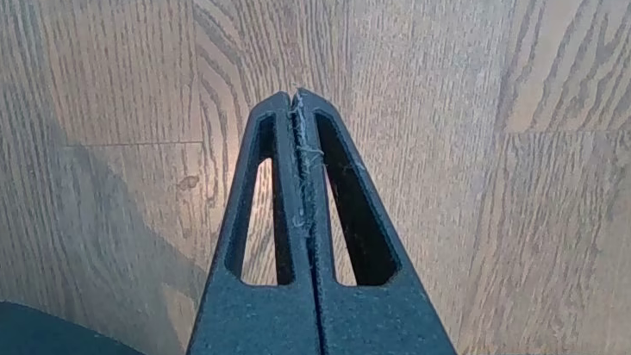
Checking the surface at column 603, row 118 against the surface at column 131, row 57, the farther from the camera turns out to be the surface at column 603, row 118.
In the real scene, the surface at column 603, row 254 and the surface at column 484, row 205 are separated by 5.4 in, point to point.
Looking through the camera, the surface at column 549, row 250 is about 21.8 in away.
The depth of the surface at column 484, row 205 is 20.6 in.
